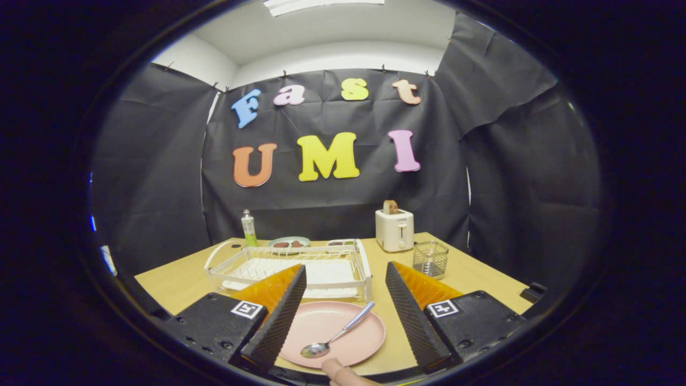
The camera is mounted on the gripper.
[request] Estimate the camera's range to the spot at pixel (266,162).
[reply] I'd estimate 95.3 cm.
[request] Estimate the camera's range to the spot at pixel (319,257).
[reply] I'd estimate 61.3 cm.
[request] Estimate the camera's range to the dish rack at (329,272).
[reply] I'd estimate 48.5 cm.
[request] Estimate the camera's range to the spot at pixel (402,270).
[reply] I'd estimate 12.3 cm.
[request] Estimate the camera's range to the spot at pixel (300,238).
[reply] I'd estimate 87.3 cm.
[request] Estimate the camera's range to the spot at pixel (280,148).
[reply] I'd estimate 96.1 cm.
